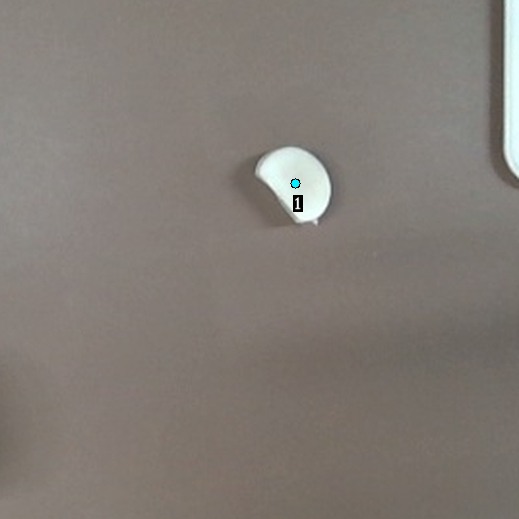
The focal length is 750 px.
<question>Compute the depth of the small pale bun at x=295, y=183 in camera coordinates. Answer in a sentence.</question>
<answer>The distance from the camera to the small pale bun at x=295, y=183 comes out to 59.5 cm.</answer>
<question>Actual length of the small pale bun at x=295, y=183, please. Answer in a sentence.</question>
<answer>Judging from the image, the small pale bun at x=295, y=183 is about 6.5 cm long.</answer>
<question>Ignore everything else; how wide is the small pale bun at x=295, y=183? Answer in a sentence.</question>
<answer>The real-world width of the small pale bun at x=295, y=183 is close to 4.6 cm.</answer>
